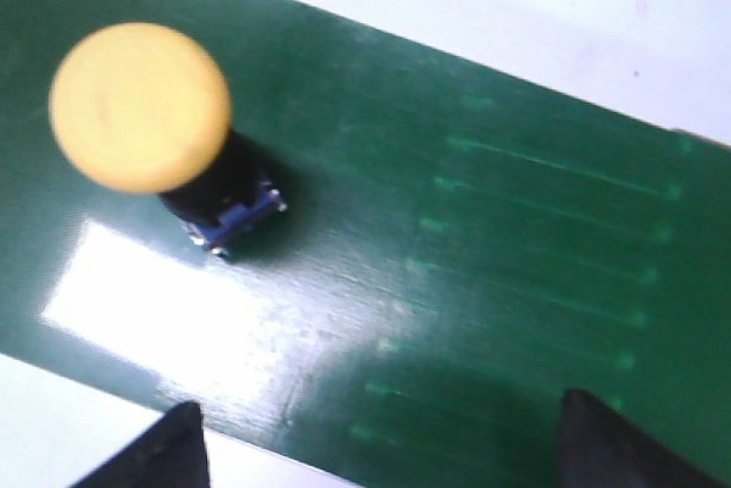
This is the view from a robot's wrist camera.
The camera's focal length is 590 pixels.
Is the yellow button at (140,109) left or right of the robot hand?
left

Along the approach direction, how far must the gripper still advance to reach the yellow button at (140,109)? Round it.
3 centimeters

Up or down, going by the wrist camera, to point the end effector at the yellow button at (140,109)?
up

